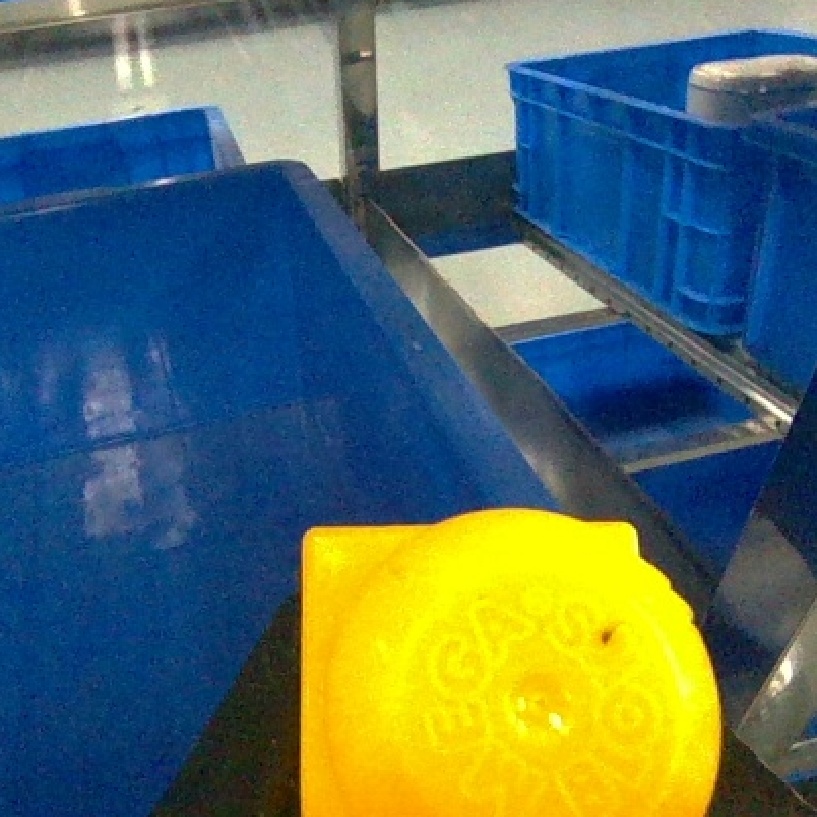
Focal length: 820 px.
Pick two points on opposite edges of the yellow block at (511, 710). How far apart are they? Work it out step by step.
Real span ≈ 3.5 cm
Edges: (301, 710), (720, 710)
Span in the image = 720 - 301 = 419 px
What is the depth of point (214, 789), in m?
0.067
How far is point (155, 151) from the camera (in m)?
0.876
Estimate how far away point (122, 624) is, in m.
0.439
